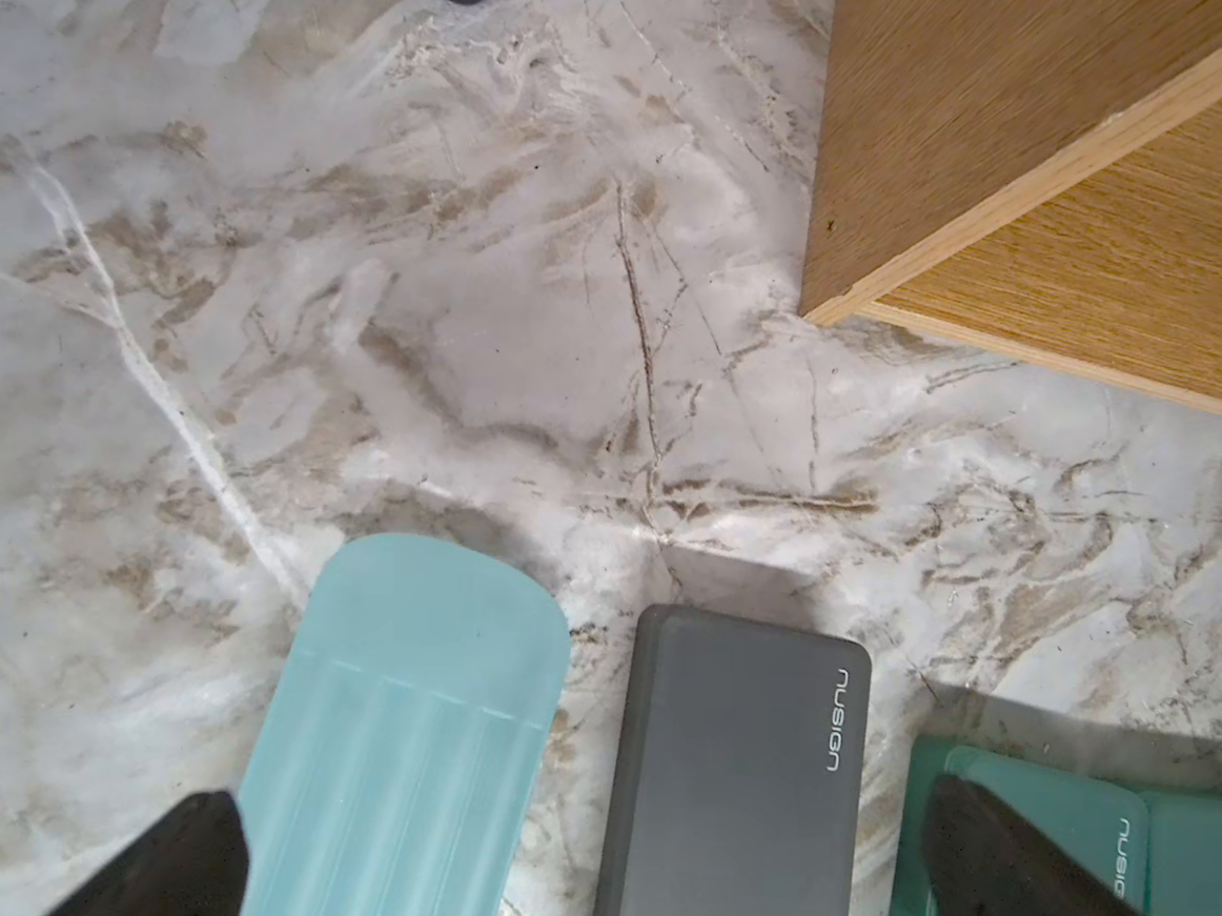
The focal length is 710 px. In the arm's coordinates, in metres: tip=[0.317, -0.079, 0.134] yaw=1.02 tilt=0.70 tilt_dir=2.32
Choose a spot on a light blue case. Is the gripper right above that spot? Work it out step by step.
Light blue case: at (403, 735)
Where the gripper would land: (500, 692)
Gap right in the picture ≈ -0.026 m
Gap up in the picture ≈ -0.010 m
Picture right, in the arm's axes = (cos(yaw), sin(yaw)) = (cos(1.02), sin(1.02)) = (0.523, 0.852)
Picture up, in the arm's axes = (-sin(yaw), cos(yaw)) = (-0.852, 0.523)
Move = gap right × picture right + gap up × picture up = -0.026 × (0.523, 0.852) + (-0.010) × (-0.852, 0.523) = (-0.005, -0.027) m
Goal = tip + move = (0.317, -0.079) + (-0.005, -0.027) = (0.312, -0.106) m
Distance to move = √((-0.005)² + (-0.027)²) = 0.027 m
Lined up (within 0.02 m)? 0.027 ≥ 0.02, so no
